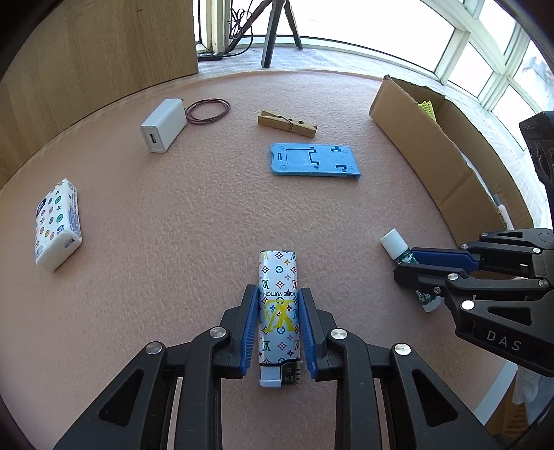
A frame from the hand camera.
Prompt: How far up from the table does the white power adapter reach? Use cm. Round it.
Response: 3 centimeters

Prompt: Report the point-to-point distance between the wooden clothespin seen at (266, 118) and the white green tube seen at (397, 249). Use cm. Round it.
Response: 17 centimeters

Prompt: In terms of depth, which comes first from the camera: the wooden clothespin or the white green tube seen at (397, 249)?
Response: The white green tube

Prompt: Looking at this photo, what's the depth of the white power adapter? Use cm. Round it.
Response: 15 centimeters

